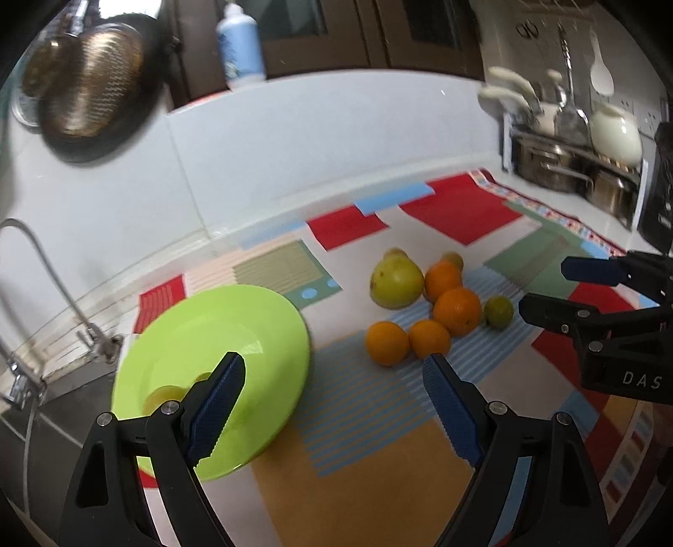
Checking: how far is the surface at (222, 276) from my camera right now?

about 33.7 centimetres

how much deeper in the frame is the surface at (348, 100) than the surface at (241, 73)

about 7.9 centimetres

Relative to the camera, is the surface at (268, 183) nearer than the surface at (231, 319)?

no

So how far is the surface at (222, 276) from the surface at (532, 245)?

about 43.8 centimetres

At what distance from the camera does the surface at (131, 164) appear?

about 25.0 centimetres

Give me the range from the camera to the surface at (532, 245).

about 27.9 centimetres

